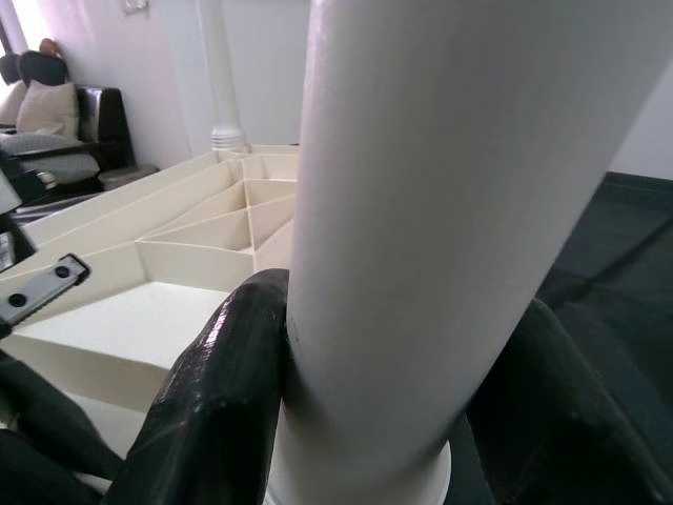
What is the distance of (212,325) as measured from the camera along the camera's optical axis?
0.065m

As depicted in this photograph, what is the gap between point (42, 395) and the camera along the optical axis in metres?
0.163

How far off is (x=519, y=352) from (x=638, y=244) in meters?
0.439

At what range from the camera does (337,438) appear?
0.068 metres

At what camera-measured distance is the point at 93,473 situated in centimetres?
15.9

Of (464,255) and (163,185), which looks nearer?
(464,255)

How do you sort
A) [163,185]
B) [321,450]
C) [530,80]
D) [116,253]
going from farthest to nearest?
1. [163,185]
2. [116,253]
3. [321,450]
4. [530,80]

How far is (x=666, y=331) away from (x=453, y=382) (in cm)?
28.2

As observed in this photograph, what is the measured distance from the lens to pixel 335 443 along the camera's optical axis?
0.227 ft

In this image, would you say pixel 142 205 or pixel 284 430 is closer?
pixel 284 430

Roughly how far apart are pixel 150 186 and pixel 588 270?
18.40 inches

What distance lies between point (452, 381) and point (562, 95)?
0.131ft

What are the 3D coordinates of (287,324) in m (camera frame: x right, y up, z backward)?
(-0.007, -0.013, -0.068)

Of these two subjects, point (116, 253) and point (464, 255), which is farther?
point (116, 253)

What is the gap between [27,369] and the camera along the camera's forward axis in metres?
0.165

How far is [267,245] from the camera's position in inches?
13.36

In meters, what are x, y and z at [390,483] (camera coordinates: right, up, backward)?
(0.010, -0.042, -0.074)

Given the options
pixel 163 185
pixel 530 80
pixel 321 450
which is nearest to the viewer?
pixel 530 80

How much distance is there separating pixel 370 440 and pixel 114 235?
391mm

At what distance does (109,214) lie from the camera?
1.319 ft

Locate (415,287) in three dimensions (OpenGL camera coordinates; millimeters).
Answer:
(10, -5, -53)

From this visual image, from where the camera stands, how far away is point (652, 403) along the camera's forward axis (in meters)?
0.207
